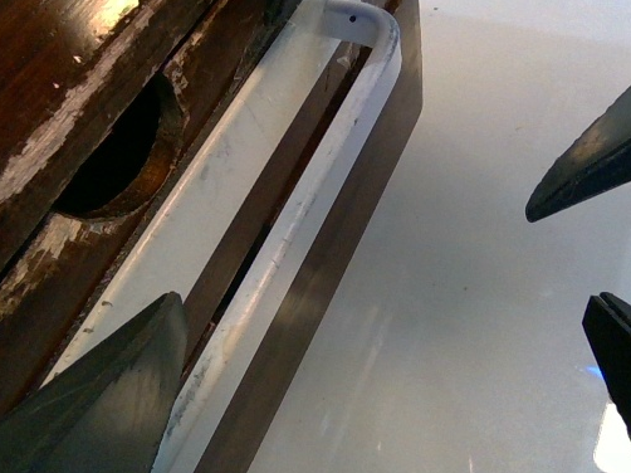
Projected onto the approach axis, the distance from the fingertips to the handle at (311, 211) comes to 1.4 inches.
The end effector points straight at the handle at (311, 211) after shifting 0.6 inches left and 0.1 inches up.
